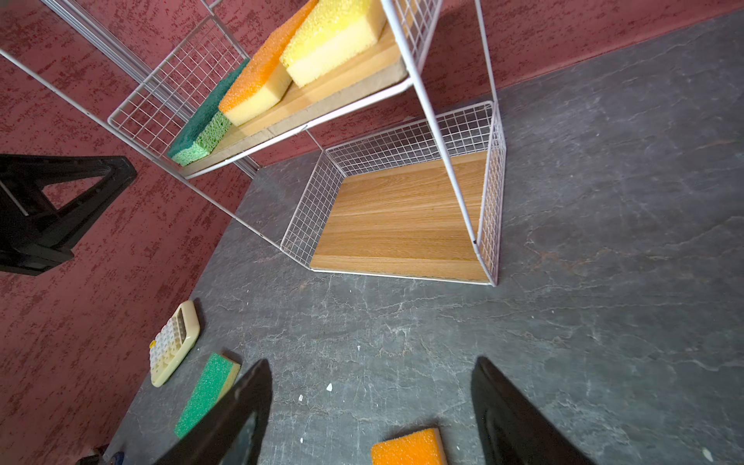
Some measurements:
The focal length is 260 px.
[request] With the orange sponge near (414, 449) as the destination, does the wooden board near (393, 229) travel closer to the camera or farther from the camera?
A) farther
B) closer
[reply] B
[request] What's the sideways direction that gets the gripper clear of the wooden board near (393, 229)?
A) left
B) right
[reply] A
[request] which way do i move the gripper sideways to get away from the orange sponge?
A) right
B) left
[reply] B
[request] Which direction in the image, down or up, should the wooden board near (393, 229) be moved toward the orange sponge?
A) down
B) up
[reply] A
